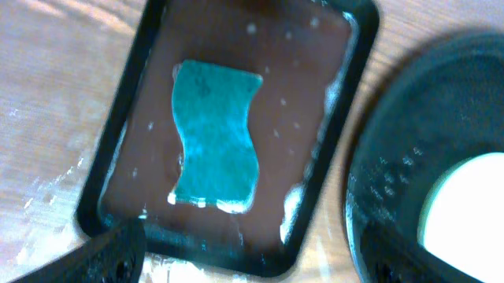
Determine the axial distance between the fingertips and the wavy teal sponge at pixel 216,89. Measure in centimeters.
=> 13.9 centimeters
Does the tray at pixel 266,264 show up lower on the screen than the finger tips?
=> Yes
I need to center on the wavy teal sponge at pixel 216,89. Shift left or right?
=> Left
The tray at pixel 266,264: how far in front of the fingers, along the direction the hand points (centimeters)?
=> 10.3 centimeters
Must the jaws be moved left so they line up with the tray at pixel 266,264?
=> No
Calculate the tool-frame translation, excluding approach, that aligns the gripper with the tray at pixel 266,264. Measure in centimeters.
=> 1.3 centimeters to the right, 14.8 centimeters down
